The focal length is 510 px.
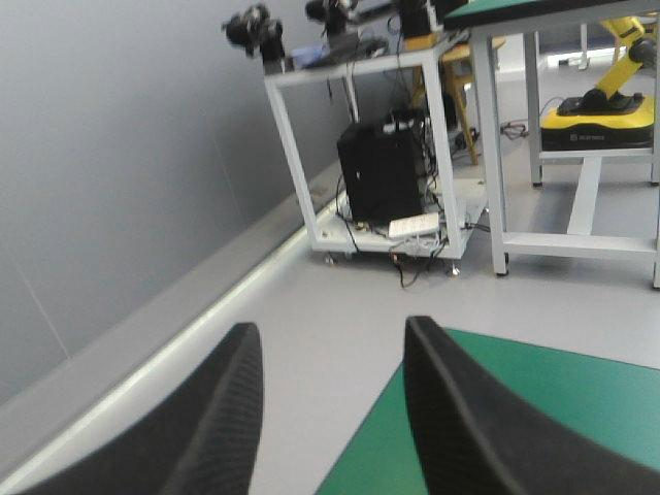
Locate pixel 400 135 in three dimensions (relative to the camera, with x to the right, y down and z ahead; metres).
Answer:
(0.165, -0.192, 1.128)

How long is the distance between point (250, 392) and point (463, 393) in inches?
1.70

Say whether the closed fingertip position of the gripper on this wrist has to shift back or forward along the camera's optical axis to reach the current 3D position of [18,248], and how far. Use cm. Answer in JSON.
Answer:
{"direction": "forward", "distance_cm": 97.4}

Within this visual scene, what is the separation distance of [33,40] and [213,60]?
48.1cm

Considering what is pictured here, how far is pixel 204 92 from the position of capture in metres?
1.43

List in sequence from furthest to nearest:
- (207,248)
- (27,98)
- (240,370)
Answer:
(207,248) > (27,98) > (240,370)

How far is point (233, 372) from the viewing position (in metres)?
0.09

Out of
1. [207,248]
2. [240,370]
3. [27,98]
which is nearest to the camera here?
[240,370]

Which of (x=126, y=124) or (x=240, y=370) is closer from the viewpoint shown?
(x=240, y=370)

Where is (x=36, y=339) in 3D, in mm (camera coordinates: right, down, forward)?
(-647, 263, 1153)

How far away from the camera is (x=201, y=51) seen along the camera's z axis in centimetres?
140.5

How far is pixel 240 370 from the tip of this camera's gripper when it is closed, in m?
0.03

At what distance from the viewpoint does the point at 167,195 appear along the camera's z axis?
137.0cm

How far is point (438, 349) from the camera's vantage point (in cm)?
9.8

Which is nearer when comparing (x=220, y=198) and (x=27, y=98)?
(x=27, y=98)

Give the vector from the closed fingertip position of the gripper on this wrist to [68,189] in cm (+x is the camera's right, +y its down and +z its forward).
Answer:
(-58.2, -10.6, 104.1)

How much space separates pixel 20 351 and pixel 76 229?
0.29 meters

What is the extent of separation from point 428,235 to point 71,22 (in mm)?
922

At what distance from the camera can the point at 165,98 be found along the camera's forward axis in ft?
4.36

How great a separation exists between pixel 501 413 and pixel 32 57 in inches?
48.60

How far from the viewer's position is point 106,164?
122.5 centimetres

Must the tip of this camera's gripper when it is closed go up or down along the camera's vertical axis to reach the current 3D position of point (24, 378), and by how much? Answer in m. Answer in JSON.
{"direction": "down", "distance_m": 0.316}

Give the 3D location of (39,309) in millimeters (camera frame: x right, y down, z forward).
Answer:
(-637, 195, 1147)

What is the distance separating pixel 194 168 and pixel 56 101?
397mm

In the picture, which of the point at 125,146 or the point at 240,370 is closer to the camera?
the point at 240,370

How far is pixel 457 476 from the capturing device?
0.251ft

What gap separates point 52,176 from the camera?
112.9 centimetres
